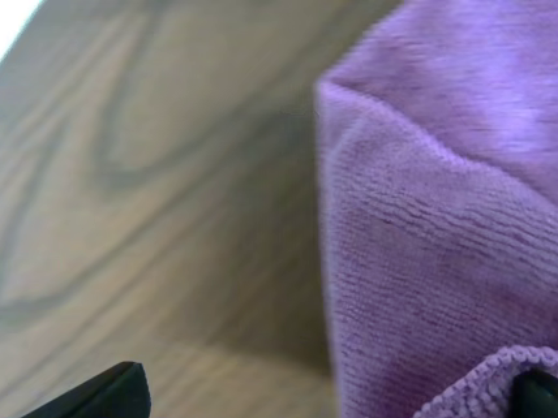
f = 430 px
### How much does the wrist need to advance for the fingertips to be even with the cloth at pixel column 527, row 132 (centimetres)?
4.2 cm

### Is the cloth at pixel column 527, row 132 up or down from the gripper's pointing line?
up

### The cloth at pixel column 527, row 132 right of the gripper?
yes

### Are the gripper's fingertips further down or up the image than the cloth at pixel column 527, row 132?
down

